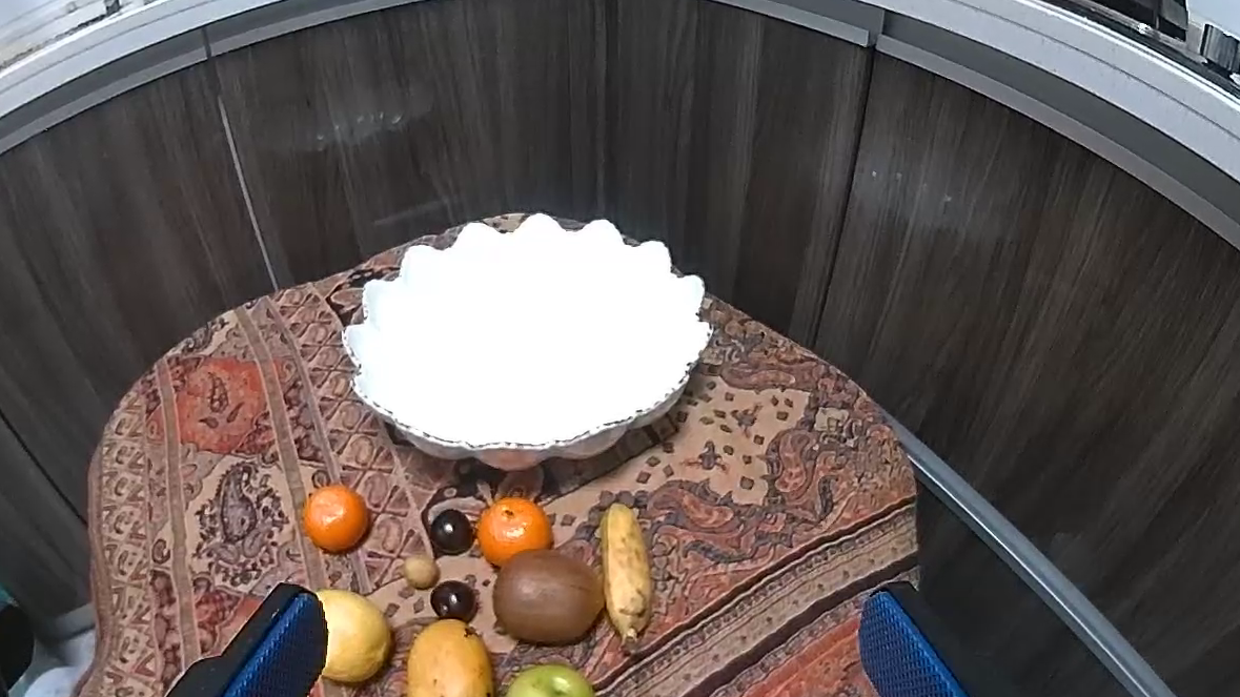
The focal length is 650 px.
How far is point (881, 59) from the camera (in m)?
0.406
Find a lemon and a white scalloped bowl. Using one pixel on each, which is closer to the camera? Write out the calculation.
Lemon: at (351, 637), depth: about 32.4 cm
White scalloped bowl: at (526, 345), depth: about 55.5 cm
Compare the depths: 32.4 < 55.5
Closer to the camera: lemon
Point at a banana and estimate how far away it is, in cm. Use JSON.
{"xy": [627, 570], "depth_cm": 38.0}
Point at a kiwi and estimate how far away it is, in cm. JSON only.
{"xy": [548, 598], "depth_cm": 34.8}
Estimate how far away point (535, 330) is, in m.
0.566
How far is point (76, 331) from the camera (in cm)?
55.1
